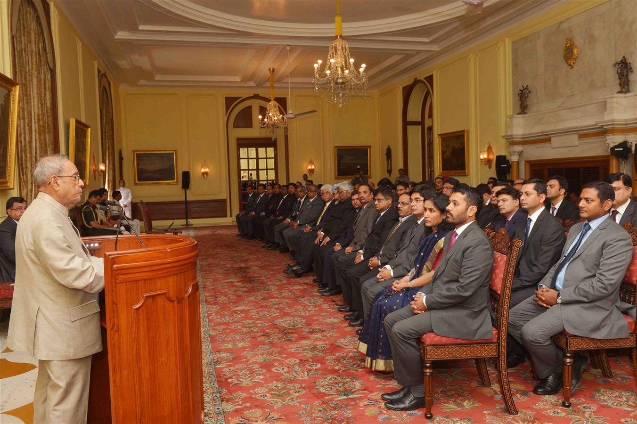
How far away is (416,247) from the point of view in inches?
189

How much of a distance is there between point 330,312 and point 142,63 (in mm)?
10758

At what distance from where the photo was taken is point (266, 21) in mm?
11109

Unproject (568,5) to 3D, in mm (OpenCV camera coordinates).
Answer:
(4595, -3791, 9281)

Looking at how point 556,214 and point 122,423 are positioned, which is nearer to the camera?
point 122,423

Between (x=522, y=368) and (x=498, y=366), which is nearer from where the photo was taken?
(x=498, y=366)

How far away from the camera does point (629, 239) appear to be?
3.50 metres

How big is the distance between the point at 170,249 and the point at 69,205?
67cm

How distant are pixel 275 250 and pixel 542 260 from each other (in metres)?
7.33

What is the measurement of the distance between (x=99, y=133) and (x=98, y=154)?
0.62 metres

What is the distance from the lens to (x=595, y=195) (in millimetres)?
3652

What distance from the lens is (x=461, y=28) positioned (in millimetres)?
11555

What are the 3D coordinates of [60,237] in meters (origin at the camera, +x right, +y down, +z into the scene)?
(-1.23, 0.12, 2.41)

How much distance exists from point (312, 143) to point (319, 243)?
35.7 ft

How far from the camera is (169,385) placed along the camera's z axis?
246cm

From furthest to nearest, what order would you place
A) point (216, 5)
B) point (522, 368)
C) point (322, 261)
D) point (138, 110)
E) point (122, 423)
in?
point (138, 110)
point (216, 5)
point (322, 261)
point (522, 368)
point (122, 423)

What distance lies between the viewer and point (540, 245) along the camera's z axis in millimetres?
4293

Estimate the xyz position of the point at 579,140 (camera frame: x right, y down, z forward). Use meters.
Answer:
(4.82, -1.32, 9.34)

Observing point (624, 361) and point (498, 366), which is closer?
point (498, 366)

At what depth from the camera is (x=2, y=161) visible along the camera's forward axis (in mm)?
5484

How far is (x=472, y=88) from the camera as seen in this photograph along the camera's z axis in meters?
12.2

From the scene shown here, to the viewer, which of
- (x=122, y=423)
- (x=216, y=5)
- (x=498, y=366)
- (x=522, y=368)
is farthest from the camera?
(x=216, y=5)

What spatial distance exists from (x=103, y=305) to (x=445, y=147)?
12.0 m
